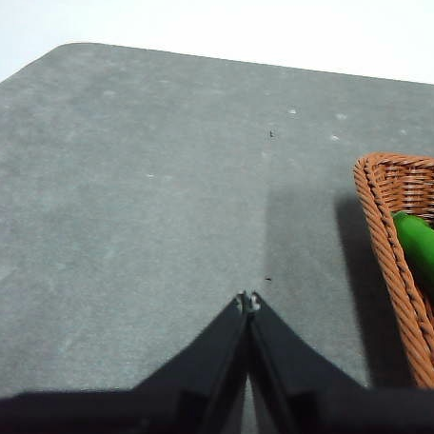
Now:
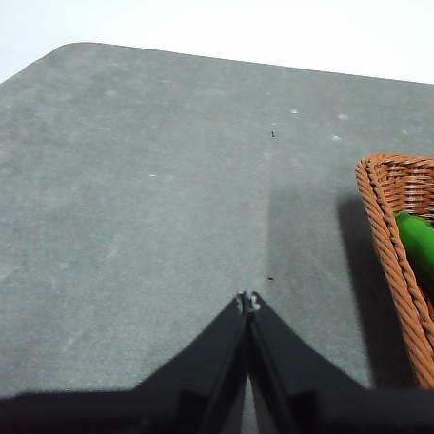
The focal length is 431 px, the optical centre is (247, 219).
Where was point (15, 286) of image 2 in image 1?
[12, 286]
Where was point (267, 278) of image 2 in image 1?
[265, 278]
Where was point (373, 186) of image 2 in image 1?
[371, 186]
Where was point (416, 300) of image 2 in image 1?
[413, 300]
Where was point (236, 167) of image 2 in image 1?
[234, 168]
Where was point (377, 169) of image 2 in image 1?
[375, 169]
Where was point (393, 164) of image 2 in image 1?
[391, 164]
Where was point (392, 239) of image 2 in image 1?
[390, 239]
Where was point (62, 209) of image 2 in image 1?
[60, 210]
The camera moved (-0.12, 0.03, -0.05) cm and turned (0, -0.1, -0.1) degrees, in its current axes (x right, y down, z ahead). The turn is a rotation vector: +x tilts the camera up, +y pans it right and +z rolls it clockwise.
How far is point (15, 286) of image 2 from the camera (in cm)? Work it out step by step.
Same point in image 1: (12, 286)
Lens distortion: small
Without the rotation = (12, 286) rotated by (0, 0.1, 0.1) degrees = (13, 286)
Disparity in x = 13 - 15 = -2 px, too small to triangulate
Estimated depth: about 27.8 cm
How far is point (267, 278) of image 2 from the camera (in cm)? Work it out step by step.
Same point in image 1: (265, 278)
Lens distortion: small
Without the rotation = (265, 278) rotated by (0, 0.1, 0.1) degrees = (266, 278)
Disparity in x = 266 - 267 = -1 px, too small to triangulate
Estimated depth: about 31.0 cm
